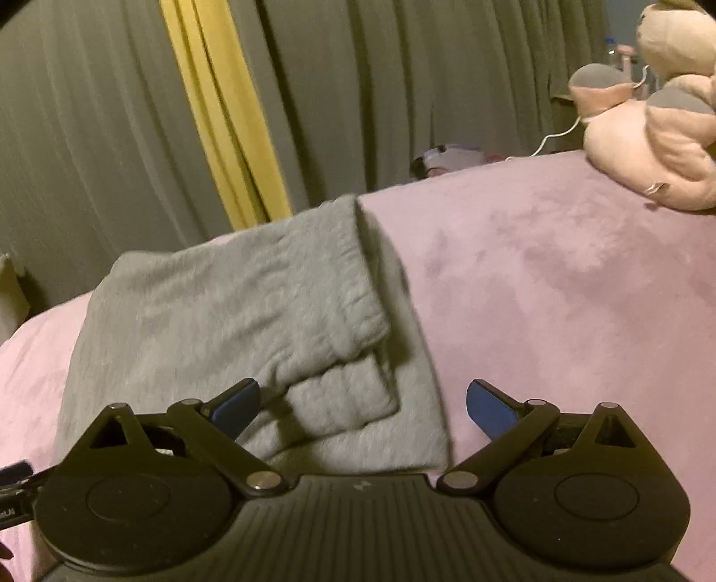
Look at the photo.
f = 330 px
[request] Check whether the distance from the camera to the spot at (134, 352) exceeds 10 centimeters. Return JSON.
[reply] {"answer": true}
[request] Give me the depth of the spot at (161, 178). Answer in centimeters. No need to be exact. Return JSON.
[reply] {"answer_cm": 106}
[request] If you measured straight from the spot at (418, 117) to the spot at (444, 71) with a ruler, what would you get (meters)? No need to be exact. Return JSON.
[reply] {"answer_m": 0.22}
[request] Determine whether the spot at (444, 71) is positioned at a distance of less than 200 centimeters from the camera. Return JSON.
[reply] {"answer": true}
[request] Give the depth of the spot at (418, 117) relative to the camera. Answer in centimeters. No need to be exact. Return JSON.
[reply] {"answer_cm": 112}
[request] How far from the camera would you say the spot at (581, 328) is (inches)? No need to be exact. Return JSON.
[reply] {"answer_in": 9}
